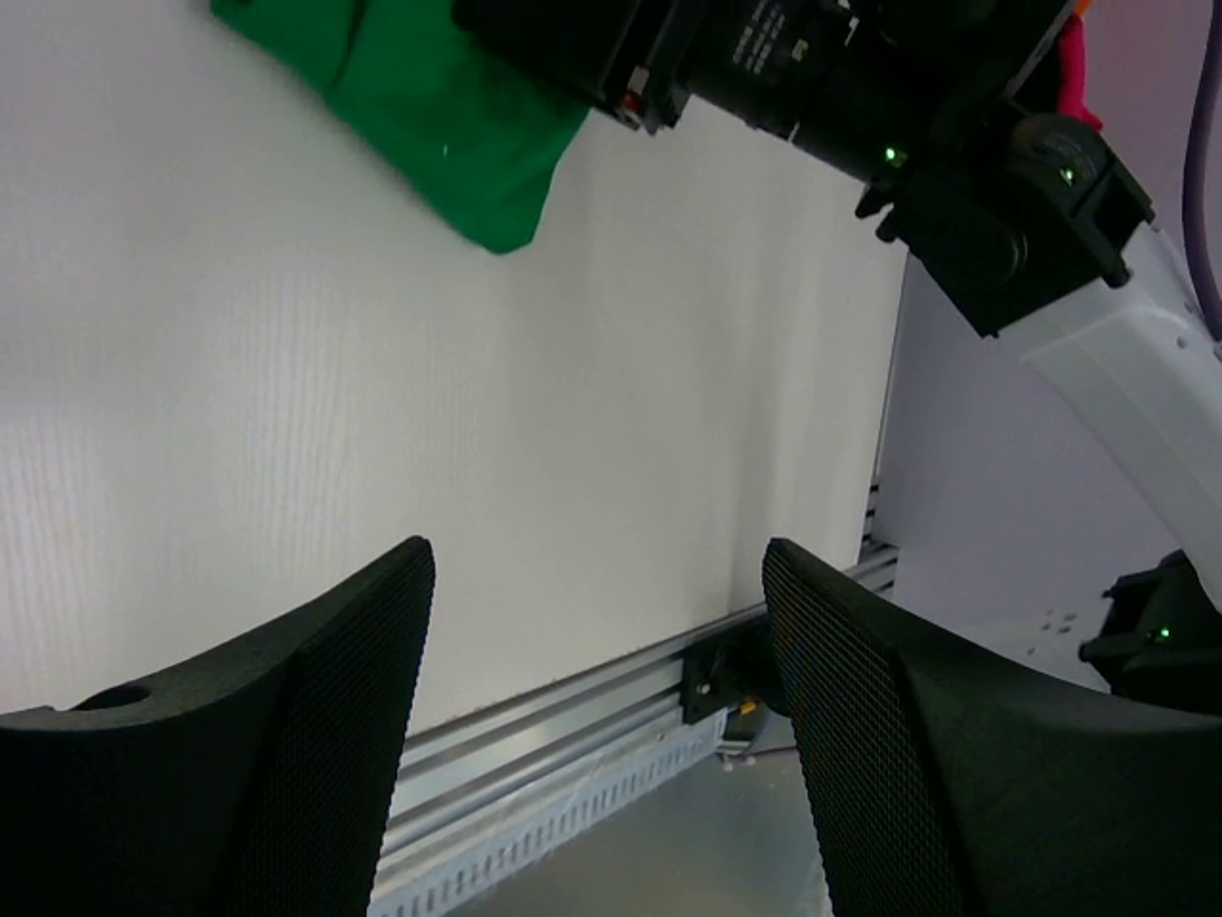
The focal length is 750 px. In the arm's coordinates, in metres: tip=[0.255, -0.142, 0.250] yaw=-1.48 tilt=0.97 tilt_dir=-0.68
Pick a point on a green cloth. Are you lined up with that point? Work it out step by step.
Green cloth: pixel (478, 134)
Going straight down, the gripper lands at: (192, 411)
Gap right in the picture ≈ 0.128 m
Gap up in the picture ≈ 0.119 m
Picture right, in the arm's axes = (cos(yaw), sin(yaw)) = (cos(-1.48), sin(-1.48)) = (0.091, -0.996)
Picture up, in the arm's axes = (-sin(yaw), cos(yaw)) = (0.996, 0.091)
Move = gap right * picture right + gap up * picture up = 0.128 * (0.091, -0.996) + 0.119 * (0.996, 0.091) = (0.130, -0.117) m
Target = tip + move = (0.255, -0.142) + (0.130, -0.117) = (0.385, -0.259) m
Length of the move = sqrt(0.130^2 + (-0.117)^2) = 0.175 m
Lined up (within 0.02 m)? 0.175 >= 0.02, so no
